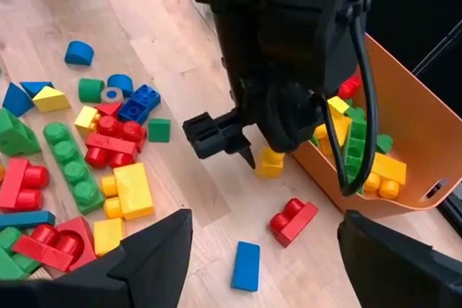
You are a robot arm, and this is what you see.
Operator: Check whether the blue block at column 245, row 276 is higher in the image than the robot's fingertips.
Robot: No.
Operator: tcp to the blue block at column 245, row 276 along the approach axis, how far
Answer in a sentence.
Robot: Projected onto the approach axis, the distance from the fingertips to the blue block at column 245, row 276 comes to 19.9 centimetres.
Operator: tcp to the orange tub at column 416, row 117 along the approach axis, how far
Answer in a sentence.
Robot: Projected onto the approach axis, the distance from the fingertips to the orange tub at column 416, row 117 comes to 33.8 centimetres.
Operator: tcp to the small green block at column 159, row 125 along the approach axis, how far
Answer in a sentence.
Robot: Projected onto the approach axis, the distance from the fingertips to the small green block at column 159, row 125 comes to 33.4 centimetres.
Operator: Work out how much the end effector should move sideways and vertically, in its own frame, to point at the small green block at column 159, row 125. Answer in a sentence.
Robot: To line the gripper up with the small green block at column 159, row 125 in its own frame, it should move 12.8 centimetres to the left and 3.9 centimetres down.
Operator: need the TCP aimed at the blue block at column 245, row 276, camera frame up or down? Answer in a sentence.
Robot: Going by the hand-eye camera, the hand must shift toward the blue block at column 245, row 276 down.
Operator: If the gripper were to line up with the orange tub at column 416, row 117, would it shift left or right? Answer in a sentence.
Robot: Relative to my fingers, the orange tub at column 416, row 117 is on my right.
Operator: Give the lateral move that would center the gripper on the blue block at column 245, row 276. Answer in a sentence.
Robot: Seen from the wrist camera, the blue block at column 245, row 276 is offset from the fingertips by 0.4 centimetres to the left.
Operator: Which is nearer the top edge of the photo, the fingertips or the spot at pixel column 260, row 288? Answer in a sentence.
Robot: The fingertips are nearer the top of the photo than the spot at pixel column 260, row 288.
